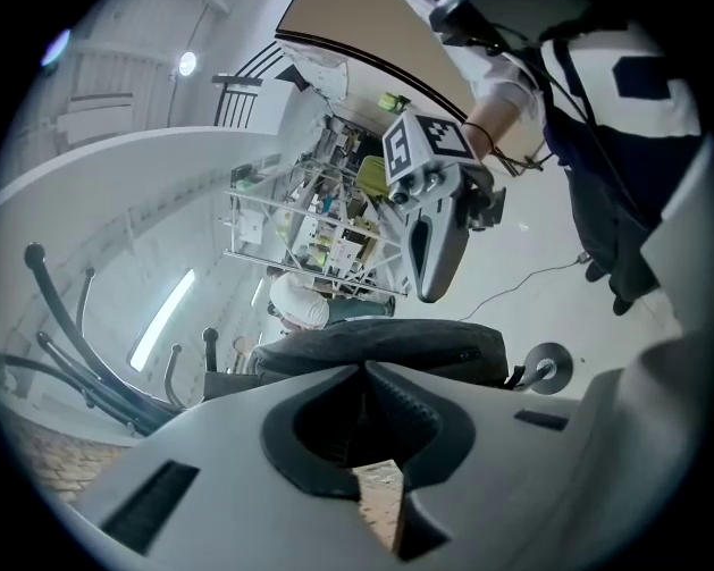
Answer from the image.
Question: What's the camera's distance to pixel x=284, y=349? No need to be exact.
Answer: roughly 14 centimetres

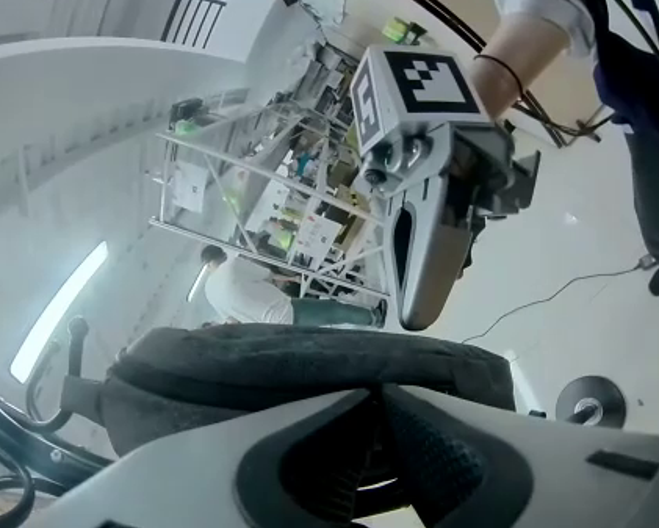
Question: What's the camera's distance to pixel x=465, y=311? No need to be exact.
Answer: roughly 126 centimetres

